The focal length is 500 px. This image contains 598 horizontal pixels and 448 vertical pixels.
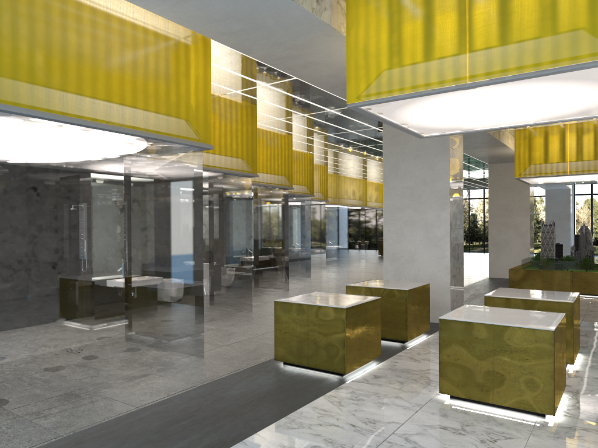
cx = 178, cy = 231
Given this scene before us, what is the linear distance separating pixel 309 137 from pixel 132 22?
1314 cm

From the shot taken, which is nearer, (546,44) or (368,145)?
(546,44)

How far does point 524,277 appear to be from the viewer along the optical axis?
59.3 ft

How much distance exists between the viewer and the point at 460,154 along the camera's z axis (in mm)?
13043

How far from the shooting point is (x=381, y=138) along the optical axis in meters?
19.6

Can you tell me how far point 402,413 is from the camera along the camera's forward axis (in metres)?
6.42

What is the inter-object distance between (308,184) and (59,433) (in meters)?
19.4

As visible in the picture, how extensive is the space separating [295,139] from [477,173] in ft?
64.9

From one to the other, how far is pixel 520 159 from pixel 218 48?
14100 millimetres

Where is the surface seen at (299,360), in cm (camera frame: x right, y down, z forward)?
(203, 217, 835)

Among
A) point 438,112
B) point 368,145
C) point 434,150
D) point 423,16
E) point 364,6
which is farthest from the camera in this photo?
point 368,145

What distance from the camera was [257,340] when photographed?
10.6 meters

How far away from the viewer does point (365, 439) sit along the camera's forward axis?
564cm

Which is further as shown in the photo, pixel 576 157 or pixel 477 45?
pixel 576 157

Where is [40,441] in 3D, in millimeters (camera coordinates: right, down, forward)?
(-1561, 2373, 5633)

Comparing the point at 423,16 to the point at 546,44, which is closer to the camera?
the point at 546,44

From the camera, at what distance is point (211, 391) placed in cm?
735

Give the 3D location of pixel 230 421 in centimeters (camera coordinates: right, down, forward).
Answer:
(64, 236, 620)

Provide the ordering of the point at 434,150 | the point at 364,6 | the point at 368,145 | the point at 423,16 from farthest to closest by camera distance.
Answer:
the point at 368,145 > the point at 434,150 > the point at 364,6 > the point at 423,16

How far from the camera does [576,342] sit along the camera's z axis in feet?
28.5

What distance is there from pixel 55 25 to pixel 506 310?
7656mm

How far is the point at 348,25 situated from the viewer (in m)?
7.11

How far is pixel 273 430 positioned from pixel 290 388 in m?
1.65
